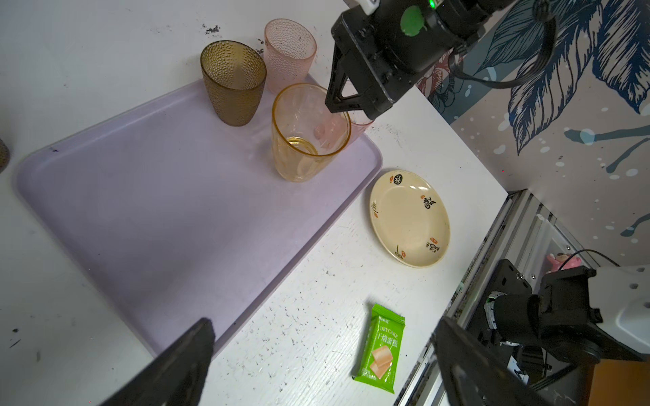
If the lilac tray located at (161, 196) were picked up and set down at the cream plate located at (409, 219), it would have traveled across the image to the right.
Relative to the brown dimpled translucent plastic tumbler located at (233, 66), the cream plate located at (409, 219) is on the right in the image.
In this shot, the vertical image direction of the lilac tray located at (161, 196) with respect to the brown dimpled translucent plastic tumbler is down.
